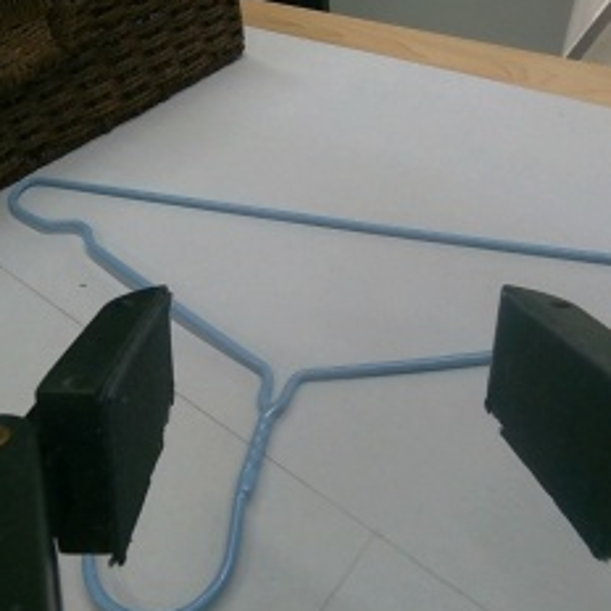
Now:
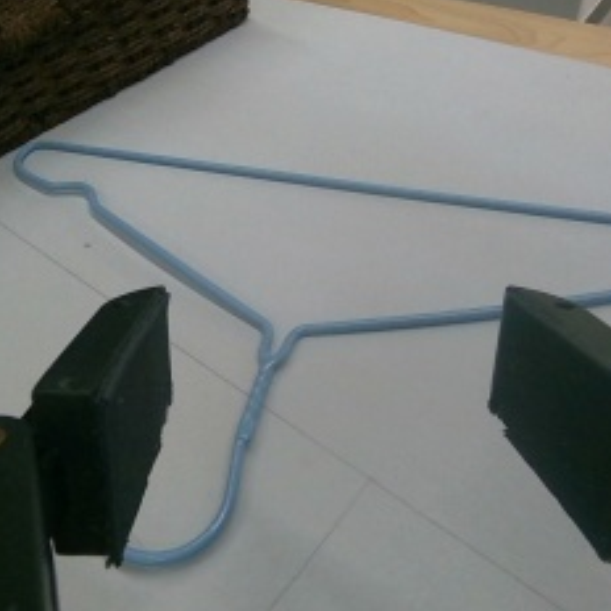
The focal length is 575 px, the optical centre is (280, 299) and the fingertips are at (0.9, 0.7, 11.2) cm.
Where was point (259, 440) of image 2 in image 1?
[261, 492]
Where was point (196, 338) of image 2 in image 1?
[195, 384]
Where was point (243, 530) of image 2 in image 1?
[245, 590]
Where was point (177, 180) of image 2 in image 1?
[174, 218]
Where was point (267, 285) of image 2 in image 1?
[266, 328]
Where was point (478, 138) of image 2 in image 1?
[474, 176]
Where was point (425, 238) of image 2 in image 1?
[423, 279]
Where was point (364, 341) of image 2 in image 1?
[366, 386]
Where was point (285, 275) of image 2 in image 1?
[285, 317]
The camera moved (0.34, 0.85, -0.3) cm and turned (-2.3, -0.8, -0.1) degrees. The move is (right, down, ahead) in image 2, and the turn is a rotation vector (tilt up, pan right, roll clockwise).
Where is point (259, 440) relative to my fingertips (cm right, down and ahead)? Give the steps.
Match in image 1: (261, 492)
Lens distortion: small
Corrected for the turn = (261, 492) rotated by (2.3, 0.8, 0.1) degrees = (269, 467)
Parallax in y = 467 - 440 = 27 px
Pixels from centre = 467 - 299 = 168 px
Depth = (focal length * move down - pixels from centre * move ahead) / parallax = (575 * 0.85 - 168 * (-0.3)) / 27 = (488.75 - (-50.4)) / 27 = 539.15 / 27 = 20.0 cm
Right of the camera = (x - centre x) * depth / focal length = (259 - 280) * 20.0 / 575 = -0.7 cm
Down from the camera = (y - centre y) * depth / focal length = (440 - 299) * 20.0 / 575 = 4.9 cm
From the fingertips = (right, down, depth) - fingertips = (-0.7, 4.9, 20.0) - (0.9, 0.7, 11.2) = (-1.6, 4.2, 8.8) cm
Would closing now pinch that exact spot? no
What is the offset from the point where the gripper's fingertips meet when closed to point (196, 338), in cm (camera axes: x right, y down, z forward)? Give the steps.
Match in image 1: (195, 384)
Lens distortion: small
Corrected for the turn = (195, 384) rotated by (2.3, 0.8, 0.1) degrees = (203, 360)
Parallax in y = 360 - 338 = 22 px
Pixels from centre = 360 - 299 = 61 px
Depth = (focal length * move down - pixels from centre * move ahead) / parallax = (575 * 0.85 - 61 * (-0.3)) / 22 = (488.75 - (-18.3)) / 22 = 507.05 / 22 = 23.0 cm
Right of the camera = (x - centre x) * depth / focal length = (196 - 280) * 23.0 / 575 = -3.4 cm
Down from the camera = (y - centre y) * depth / focal length = (338 - 299) * 23.0 / 575 = 1.6 cm
From the fingertips = (right, down, depth) - fingertips = (-3.4, 1.6, 23.0) - (0.9, 0.7, 11.2) = (-4.3, 0.9, 11.8) cm
Would closing now pinch that exact spot? no
